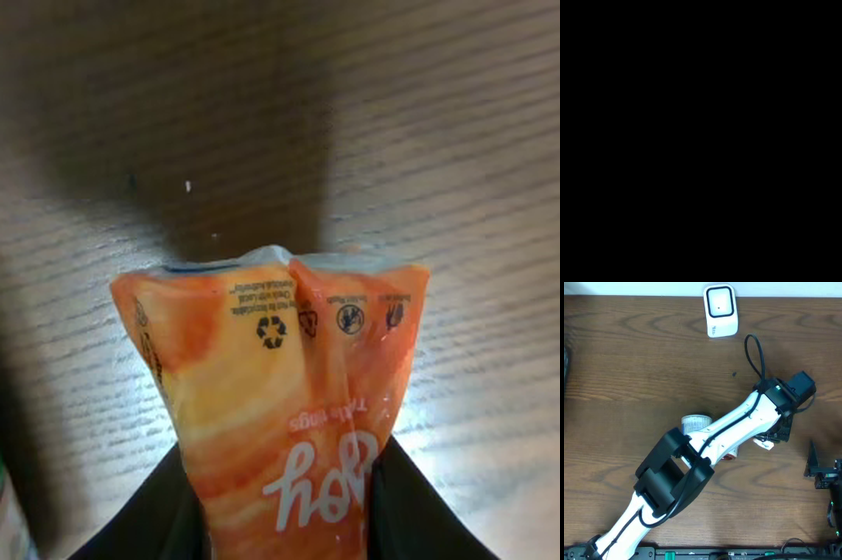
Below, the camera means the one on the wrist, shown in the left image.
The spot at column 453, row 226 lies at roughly 12.4 cm from the camera.
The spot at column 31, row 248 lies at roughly 12.0 cm from the camera.
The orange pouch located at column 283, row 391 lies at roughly 7.0 cm from the camera.
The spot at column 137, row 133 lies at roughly 11.2 cm from the camera.
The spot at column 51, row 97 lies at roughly 10.8 cm from the camera.
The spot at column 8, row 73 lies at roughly 10.6 cm from the camera.
